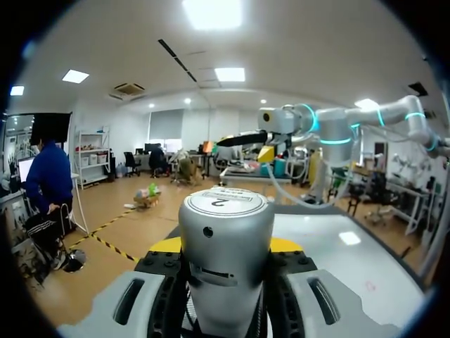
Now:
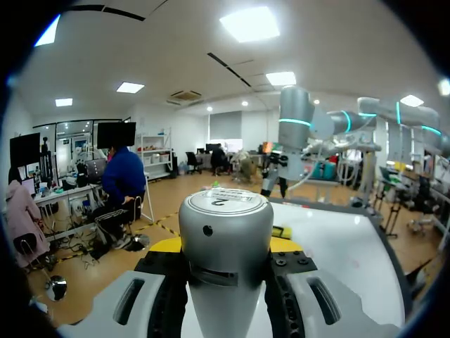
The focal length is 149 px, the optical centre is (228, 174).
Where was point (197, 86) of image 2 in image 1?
[142, 78]
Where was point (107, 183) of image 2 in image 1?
[31, 187]
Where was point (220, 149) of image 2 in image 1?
[159, 149]
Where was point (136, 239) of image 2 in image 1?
[72, 257]
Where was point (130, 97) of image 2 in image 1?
[73, 88]
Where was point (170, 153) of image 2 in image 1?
[108, 154]
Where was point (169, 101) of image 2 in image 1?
[111, 95]
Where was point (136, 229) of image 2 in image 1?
[71, 243]
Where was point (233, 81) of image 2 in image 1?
[180, 74]
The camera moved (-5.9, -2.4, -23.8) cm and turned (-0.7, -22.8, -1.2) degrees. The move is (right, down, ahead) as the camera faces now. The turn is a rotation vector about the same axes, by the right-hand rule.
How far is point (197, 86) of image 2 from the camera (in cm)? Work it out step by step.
Match in image 1: (142, 78)
Lens distortion: too large to triangulate
Estimated depth ≈ 322.7 cm
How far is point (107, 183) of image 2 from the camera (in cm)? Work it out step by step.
Match in image 1: (31, 187)
Lens distortion: too large to triangulate
Estimated depth ≈ 91.8 cm
